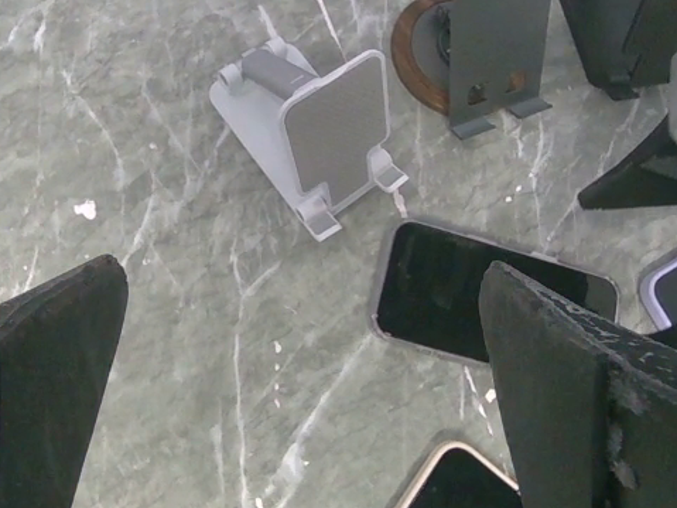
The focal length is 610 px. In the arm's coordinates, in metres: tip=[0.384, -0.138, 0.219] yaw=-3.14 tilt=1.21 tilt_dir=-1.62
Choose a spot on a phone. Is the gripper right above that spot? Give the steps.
Phone: pixel (440, 259)
Going straight down, the gripper lands at: (261, 341)
Gap right in the picture ≈ 0.104 m
Gap up in the picture ≈ 0.050 m
Picture right, in the arm's axes = (cos(yaw), sin(yaw)) = (cos(-3.14), sin(-3.14)) = (-1.000, -0.002)
Picture up, in the arm's axes = (-sin(yaw), cos(yaw)) = (0.002, -1.000)
Move = gap right · picture right + gap up · picture up = 0.104 · (-1.000, -0.002) + 0.050 · (0.002, -1.000) = (-0.104, -0.050) m
Goal = tip + move = (0.384, -0.138) + (-0.104, -0.050) = (0.280, -0.188) m
Distance to move = √((-0.104)² + (-0.050)²) = 0.115 m
Lined up (within 0.02 m)? 0.115 ≥ 0.02, so no
